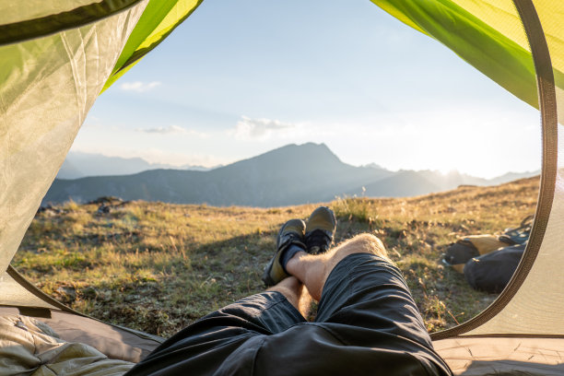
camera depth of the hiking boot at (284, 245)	1.34 metres
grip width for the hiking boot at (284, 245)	0.10 metres
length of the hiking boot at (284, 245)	0.27 metres
